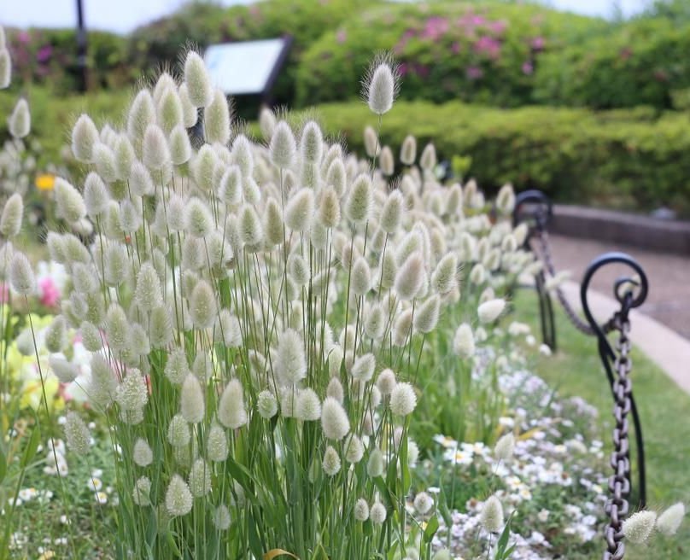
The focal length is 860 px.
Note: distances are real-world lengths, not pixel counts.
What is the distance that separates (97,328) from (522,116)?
25.9 ft

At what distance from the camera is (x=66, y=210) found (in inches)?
58.8

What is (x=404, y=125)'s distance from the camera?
31.3ft

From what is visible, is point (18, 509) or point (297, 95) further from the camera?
point (297, 95)

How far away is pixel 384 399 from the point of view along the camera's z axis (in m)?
1.57

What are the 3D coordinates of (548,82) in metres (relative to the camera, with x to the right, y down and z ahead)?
(2.42, -2.35, 10.20)

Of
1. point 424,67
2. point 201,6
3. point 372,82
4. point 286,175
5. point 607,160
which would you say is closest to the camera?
point 372,82

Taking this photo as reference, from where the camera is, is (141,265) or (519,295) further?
(519,295)

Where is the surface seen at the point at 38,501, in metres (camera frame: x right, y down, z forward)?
(-0.81, 0.59, 2.28)

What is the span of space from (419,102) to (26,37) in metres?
9.41

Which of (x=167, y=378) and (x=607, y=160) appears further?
(x=607, y=160)

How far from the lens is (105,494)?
7.64ft

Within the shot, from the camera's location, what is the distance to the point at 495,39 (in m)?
11.6

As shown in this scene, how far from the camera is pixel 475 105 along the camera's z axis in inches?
440

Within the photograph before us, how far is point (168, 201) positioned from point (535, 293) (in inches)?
187

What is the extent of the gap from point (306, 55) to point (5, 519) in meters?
12.1

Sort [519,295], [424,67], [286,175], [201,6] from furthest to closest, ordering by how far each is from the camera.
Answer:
[201,6]
[424,67]
[519,295]
[286,175]

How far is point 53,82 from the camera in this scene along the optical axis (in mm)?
14508

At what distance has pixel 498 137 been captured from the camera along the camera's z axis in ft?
28.3

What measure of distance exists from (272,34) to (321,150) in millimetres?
14256

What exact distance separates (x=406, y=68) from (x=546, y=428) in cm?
944

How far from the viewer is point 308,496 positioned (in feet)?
5.08

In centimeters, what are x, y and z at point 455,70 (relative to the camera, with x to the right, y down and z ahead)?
(150, -283, 1159)
